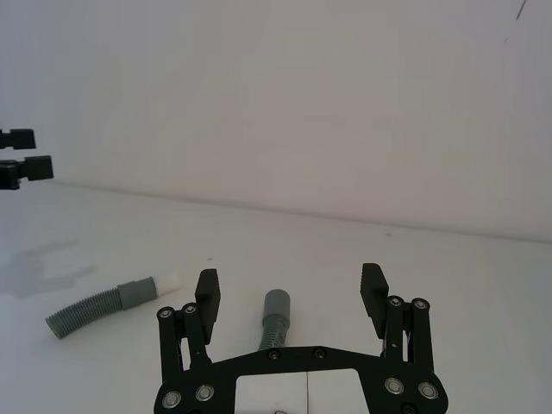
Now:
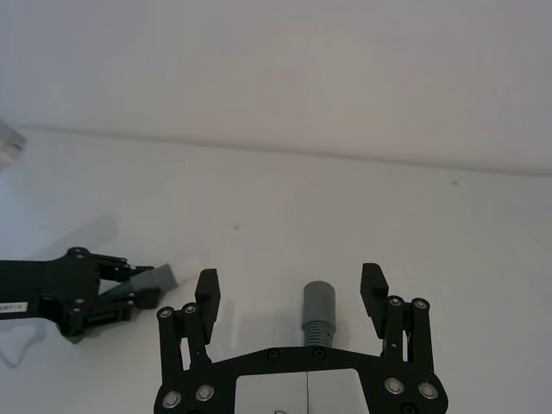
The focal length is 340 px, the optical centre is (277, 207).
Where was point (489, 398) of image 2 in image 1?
hidden
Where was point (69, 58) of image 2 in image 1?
[67, 103]
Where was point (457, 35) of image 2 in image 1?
[386, 106]
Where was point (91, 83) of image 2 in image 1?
[83, 125]
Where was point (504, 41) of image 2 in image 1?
[419, 113]
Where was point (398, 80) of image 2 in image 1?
[344, 137]
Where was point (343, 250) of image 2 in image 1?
[300, 269]
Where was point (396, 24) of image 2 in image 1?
[341, 95]
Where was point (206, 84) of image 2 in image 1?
[188, 132]
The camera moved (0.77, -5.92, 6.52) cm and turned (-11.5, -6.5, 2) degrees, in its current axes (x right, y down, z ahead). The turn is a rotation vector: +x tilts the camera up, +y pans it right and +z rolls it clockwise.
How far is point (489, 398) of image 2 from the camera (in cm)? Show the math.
In image 1: hidden, so can't triangulate
Depth ≈ 26.1 cm
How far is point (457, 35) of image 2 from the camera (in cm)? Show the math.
In image 1: (386, 106)
Lens distortion: small
Without the rotation = (386, 106) rotated by (11.5, 6.5, -2) degrees = (437, 14)
Disparity in y = 14 - 35 = -21 px
Pixels from centre = 14 - 207 = -193 px
Depth = (focal length · move down - pixels from centre · move ahead) / disparity = (340 · (-5.92) - (-193) · 6.52) / (-21) = (-2012.8 - (-1258.36)) / (-21) = -754.44 / (-21) = 35.9 cm
